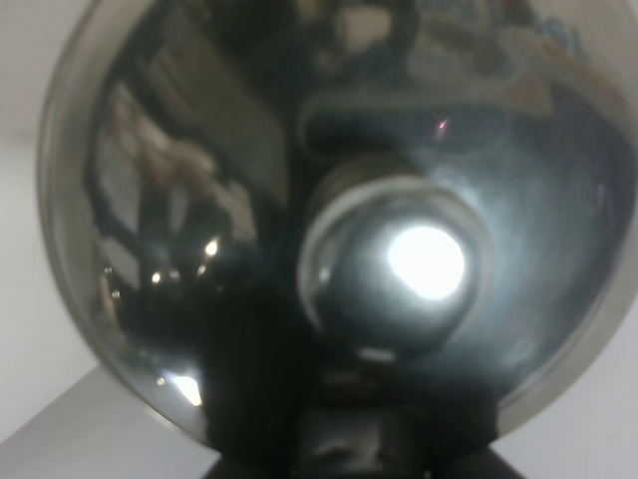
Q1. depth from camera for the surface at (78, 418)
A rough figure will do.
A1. About 20 in.

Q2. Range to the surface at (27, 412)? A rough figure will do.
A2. About 17 in.

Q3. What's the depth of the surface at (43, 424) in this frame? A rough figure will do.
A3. About 19 in.

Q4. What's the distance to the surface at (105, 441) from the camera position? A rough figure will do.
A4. About 20 in.

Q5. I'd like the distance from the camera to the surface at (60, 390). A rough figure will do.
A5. About 17 in.

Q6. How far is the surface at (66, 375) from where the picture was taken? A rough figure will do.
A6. About 17 in.

